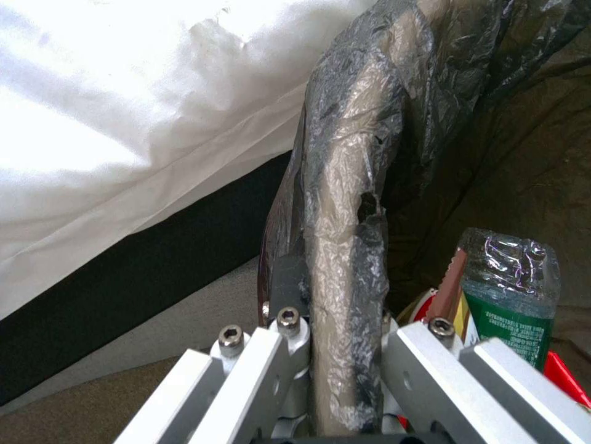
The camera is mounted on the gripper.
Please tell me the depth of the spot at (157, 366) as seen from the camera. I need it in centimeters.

~54.0cm

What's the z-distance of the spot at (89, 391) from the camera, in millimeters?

~533mm

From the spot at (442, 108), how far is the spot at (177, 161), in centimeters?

~21.5cm

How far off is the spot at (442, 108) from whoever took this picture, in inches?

~5.3in

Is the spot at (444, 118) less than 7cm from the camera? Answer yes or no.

No

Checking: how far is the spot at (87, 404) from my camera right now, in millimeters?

~523mm

